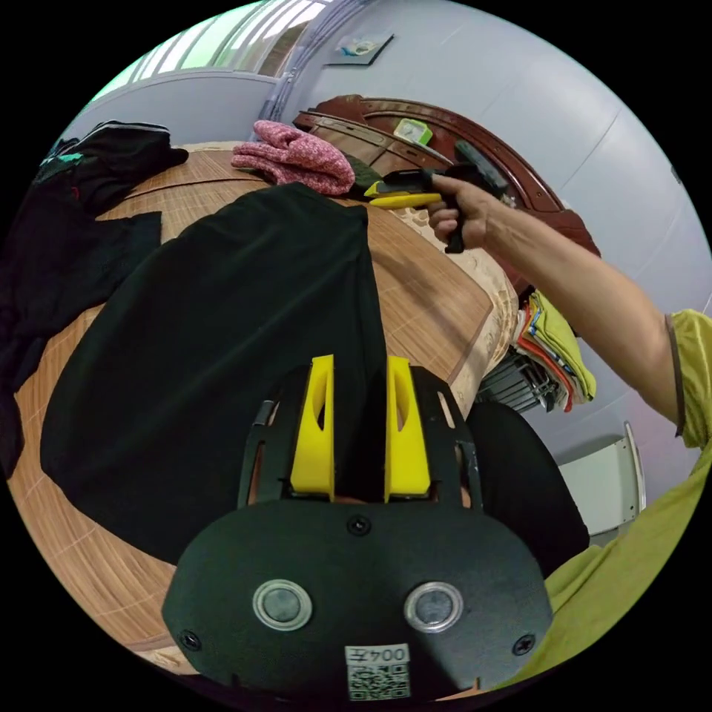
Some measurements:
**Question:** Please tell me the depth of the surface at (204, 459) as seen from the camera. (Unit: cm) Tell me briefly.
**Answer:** Close to 14.3 centimeters.

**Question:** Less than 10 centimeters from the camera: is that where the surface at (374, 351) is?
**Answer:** No.

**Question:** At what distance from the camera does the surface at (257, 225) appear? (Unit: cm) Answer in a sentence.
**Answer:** I'd say 29.6 centimeters.

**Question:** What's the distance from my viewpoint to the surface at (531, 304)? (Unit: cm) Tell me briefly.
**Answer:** About 79.4 centimeters.

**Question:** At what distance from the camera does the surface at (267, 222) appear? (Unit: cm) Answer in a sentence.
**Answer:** It's roughly 30.9 centimeters from the lens.

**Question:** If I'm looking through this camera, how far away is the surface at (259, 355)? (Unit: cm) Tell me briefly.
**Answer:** Approximately 21.5 centimeters.

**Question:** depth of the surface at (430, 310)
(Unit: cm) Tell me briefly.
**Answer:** About 46.4 centimeters from the camera.

